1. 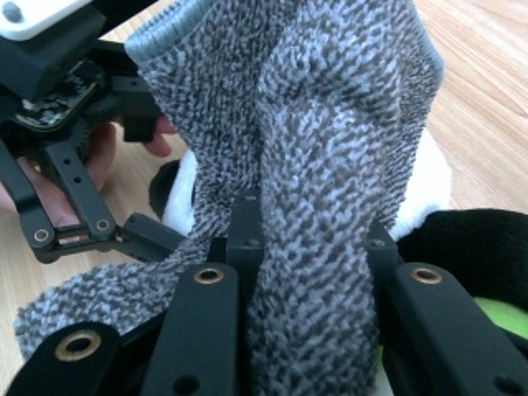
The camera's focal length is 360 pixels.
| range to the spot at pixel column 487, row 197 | 208 millimeters |
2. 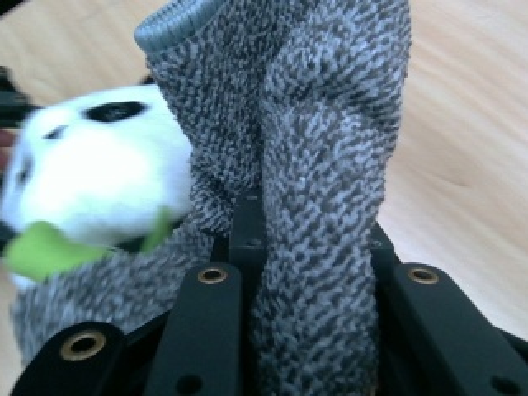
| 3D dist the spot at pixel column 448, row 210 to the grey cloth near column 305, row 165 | 173 millimeters |
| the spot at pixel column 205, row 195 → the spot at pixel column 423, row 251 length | 149 millimeters |
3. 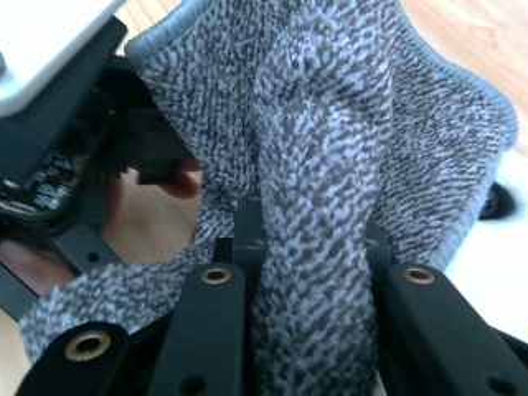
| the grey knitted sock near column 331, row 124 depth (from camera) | 75 millimeters |
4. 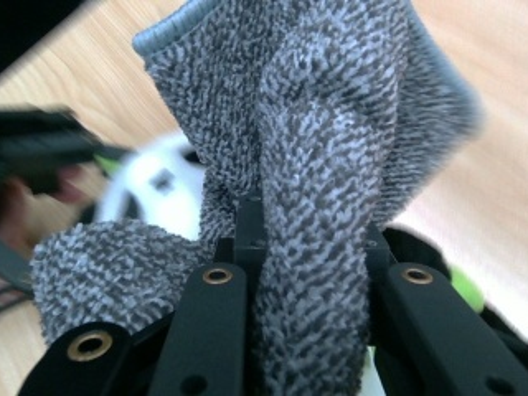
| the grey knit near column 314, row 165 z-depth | 74 millimeters |
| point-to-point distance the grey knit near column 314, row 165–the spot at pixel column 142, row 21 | 323 millimeters |
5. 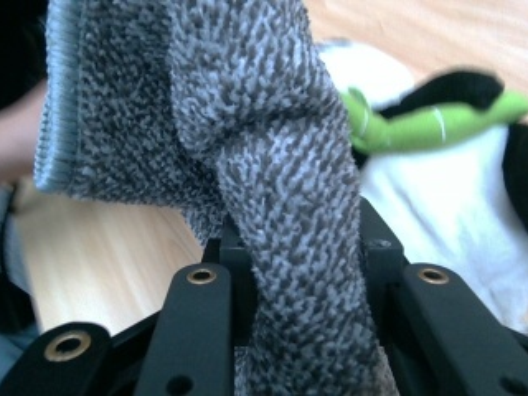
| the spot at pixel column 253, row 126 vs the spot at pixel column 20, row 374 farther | The spot at pixel column 253, row 126 |
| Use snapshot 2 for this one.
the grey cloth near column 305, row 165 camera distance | 75 millimeters |
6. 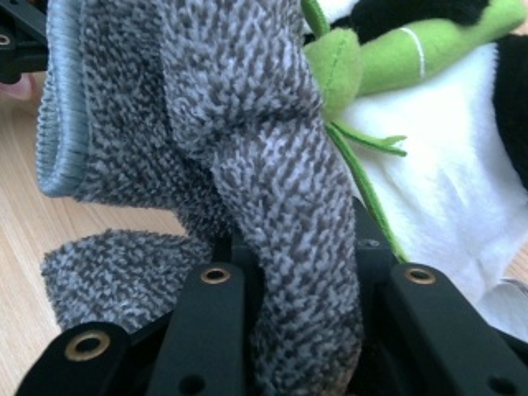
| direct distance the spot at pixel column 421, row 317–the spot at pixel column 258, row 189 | 37 millimeters |
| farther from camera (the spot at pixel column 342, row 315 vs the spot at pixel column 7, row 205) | The spot at pixel column 7, row 205 |
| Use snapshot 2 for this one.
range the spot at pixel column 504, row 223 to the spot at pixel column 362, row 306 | 183 millimeters |
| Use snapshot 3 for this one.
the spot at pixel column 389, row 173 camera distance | 100 millimeters |
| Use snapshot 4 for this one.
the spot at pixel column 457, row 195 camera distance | 225 millimeters |
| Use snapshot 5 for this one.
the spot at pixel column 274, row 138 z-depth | 73 millimeters |
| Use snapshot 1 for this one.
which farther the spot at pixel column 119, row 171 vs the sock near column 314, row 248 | The spot at pixel column 119, row 171 |
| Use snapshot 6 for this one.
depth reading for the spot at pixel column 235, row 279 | 73 millimeters |
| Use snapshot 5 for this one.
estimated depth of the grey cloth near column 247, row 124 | 73 millimeters |
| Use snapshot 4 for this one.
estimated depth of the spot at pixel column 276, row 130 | 78 millimeters |
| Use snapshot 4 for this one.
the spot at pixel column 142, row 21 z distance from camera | 330 millimeters |
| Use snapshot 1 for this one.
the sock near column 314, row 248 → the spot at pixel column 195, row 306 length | 25 millimeters |
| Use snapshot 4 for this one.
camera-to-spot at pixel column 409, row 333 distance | 61 millimeters |
